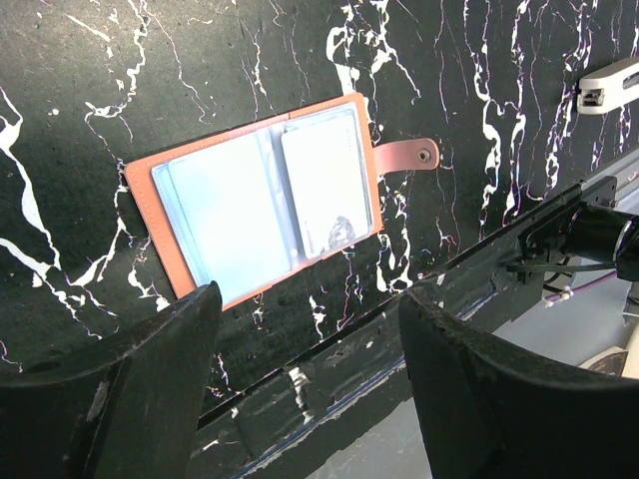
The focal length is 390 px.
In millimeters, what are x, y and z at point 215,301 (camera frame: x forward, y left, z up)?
(140, 35, -21)

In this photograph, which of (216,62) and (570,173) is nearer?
(216,62)

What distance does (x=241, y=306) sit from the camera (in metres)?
0.262

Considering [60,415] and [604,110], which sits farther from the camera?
[604,110]

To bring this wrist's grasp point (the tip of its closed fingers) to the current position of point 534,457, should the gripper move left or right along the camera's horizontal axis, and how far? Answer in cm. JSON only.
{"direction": "right", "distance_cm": 3.7}

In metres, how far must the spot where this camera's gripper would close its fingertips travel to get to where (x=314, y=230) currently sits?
0.119

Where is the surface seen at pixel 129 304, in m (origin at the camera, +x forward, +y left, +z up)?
(0.222, 0.104, -0.036)

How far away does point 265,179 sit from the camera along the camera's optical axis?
0.776 ft

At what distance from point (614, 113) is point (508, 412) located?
55.1 cm

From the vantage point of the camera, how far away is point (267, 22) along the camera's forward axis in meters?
0.218

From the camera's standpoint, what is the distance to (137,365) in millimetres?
80

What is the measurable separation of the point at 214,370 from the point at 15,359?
4.39 inches

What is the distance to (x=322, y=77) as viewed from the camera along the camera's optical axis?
0.808 feet

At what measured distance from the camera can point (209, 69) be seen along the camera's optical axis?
209 millimetres

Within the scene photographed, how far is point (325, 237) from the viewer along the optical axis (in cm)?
27.1

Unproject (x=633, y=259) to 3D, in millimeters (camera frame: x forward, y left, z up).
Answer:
(398, -330, -18)

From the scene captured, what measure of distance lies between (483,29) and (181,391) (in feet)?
1.116

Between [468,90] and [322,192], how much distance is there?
0.539ft

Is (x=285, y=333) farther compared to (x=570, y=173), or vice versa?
(x=570, y=173)

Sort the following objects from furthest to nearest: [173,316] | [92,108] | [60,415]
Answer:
[92,108]
[173,316]
[60,415]

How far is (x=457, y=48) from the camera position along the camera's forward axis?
301 millimetres

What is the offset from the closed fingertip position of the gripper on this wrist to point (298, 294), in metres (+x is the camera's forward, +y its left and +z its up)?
(0.136, 0.009, -0.019)

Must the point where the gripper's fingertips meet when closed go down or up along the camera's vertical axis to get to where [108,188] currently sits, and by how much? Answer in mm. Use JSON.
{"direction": "up", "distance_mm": 47}

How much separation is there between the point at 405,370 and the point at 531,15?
34.0 centimetres

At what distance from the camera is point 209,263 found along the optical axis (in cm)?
23.4

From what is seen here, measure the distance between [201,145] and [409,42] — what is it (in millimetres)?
168

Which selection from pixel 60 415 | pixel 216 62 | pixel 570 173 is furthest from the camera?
pixel 570 173
